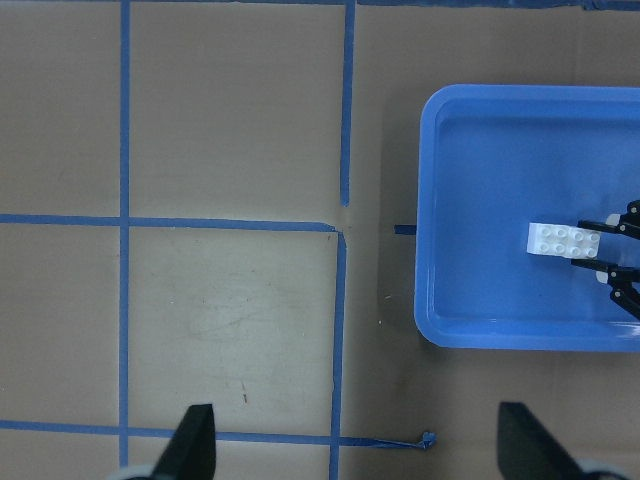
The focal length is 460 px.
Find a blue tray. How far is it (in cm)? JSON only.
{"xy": [514, 155], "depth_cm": 49.2}
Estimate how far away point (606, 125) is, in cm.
48.6
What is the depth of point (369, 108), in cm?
49.6
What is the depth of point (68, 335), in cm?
52.5
